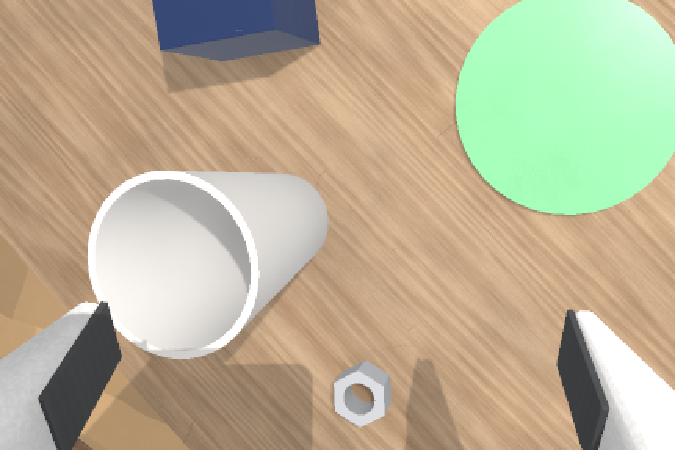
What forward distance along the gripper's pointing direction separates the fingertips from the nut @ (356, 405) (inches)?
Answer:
Looks like 4.6 in.
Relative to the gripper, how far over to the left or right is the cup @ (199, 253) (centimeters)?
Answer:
Looks like 7.9 cm left.
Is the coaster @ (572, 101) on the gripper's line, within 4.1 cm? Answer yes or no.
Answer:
no
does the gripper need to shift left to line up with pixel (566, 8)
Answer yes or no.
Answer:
no
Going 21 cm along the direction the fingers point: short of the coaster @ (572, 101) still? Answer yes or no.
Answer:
no
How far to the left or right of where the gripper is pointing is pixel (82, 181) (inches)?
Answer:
Roughly 6.5 in left for pixel (82, 181).
